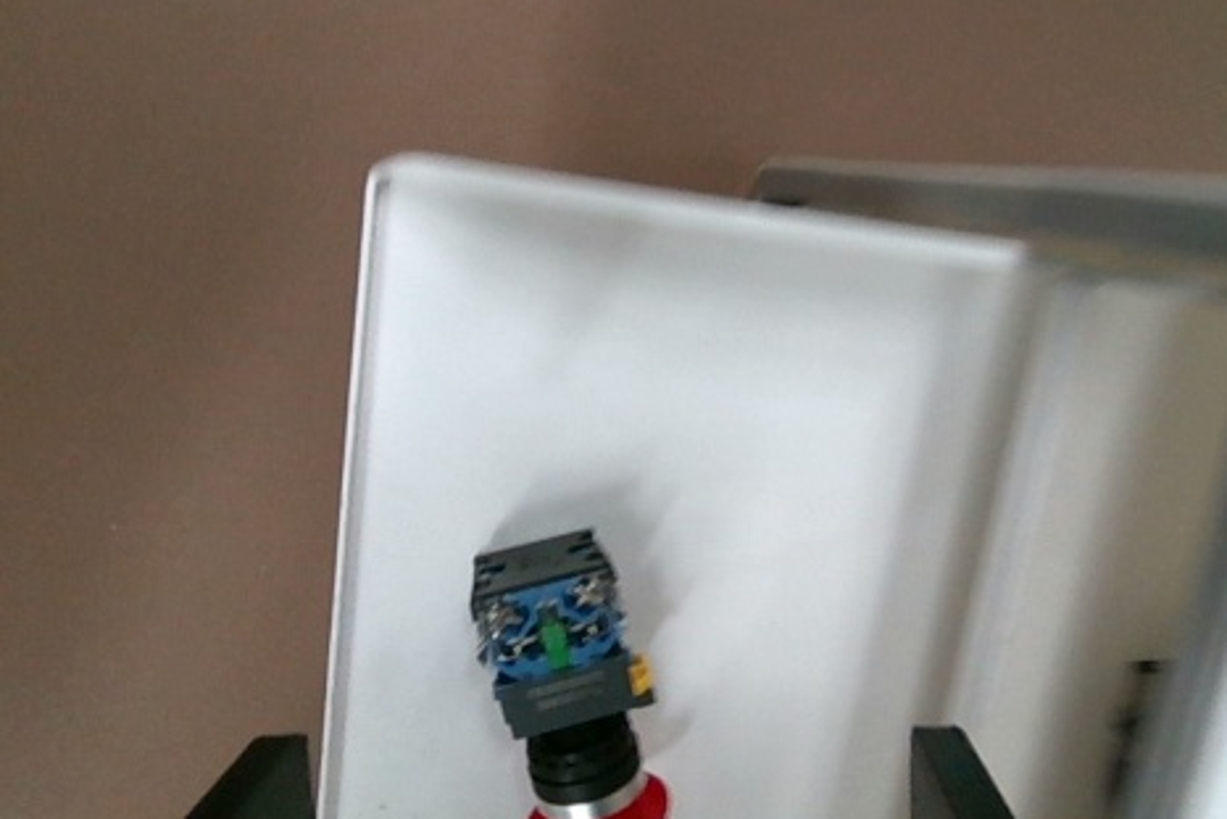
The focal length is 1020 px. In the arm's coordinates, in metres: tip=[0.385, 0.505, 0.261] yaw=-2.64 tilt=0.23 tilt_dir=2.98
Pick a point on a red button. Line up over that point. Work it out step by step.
Red button: at (575, 720)
Going straight down, the gripper lands at: (559, 515)
Error right in the image ≈ -0.001 m
Error up in the image ≈ -0.039 m
Image right, in the arm's axes = (cos(yaw), sin(yaw)) = (cos(-2.64), sin(-2.64)) = (-0.877, -0.481)
Image up, in the arm's axes = (-sin(yaw), cos(yaw)) = (0.481, -0.877)
Move = error right * image right + error up * image up = -0.001 * (-0.877, -0.481) + (-0.039) * (0.481, -0.877) = (-0.018, 0.035) m
Goal = tip + move = (0.385, 0.505) + (-0.018, 0.035) = (0.367, 0.540) m
Distance to move = sqrt((-0.018)^2 + 0.035^2) = 0.039 m
Lined up to begin with (within 0.02 m)? 0.039 >= 0.02, so no
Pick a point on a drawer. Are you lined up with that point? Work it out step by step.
Drawer: at (462, 530)
Going straight down, the gripper lands at: (559, 515)
Error right in the image ≈ -0.025 m
Error up in the image ≈ -0.001 m
Image right, in the arm's axes = (cos(yaw), sin(yaw)) = (cos(-2.64), sin(-2.64)) = (-0.877, -0.481)
Image up, in the arm's axes = (-sin(yaw), cos(yaw)) = (0.481, -0.877)
Move = error right * image right + error up * image up = -0.025 * (-0.877, -0.481) + (-0.001) * (0.481, -0.877) = (0.021, 0.013) m
Goal = tip + move = (0.385, 0.505) + (0.021, 0.013) = (0.406, 0.518) m
Distance to move = sqrt(0.021^2 + 0.013^2) = 0.025 m
Lined up (within 0.02 m)? 0.025 >= 0.02, so no
